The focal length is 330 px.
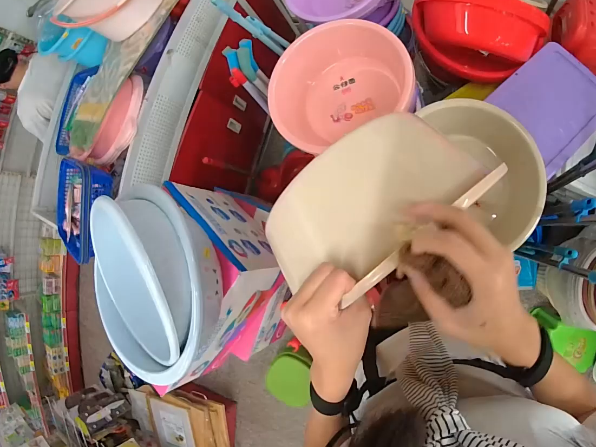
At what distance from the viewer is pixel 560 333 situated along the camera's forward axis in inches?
34.34

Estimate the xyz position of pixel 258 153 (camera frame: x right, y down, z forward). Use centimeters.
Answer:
(-18.4, -31.7, 149.3)

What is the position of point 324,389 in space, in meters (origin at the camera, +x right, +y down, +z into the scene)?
(0.021, 0.157, 0.288)

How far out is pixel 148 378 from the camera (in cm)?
58.3

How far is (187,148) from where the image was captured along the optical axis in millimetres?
1043

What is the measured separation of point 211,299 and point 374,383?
328mm

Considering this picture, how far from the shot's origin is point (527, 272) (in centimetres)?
109.7

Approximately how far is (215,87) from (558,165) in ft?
3.481

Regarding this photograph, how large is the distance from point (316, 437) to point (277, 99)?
713 millimetres

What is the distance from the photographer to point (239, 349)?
0.958 meters

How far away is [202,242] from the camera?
60.8 centimetres

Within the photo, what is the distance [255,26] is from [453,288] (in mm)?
809

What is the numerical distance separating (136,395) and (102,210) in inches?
51.31

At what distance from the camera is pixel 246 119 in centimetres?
129.8

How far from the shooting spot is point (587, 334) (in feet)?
2.715

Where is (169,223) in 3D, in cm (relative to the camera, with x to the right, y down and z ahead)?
(-22.5, -0.3, 54.7)

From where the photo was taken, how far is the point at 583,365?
0.814 meters
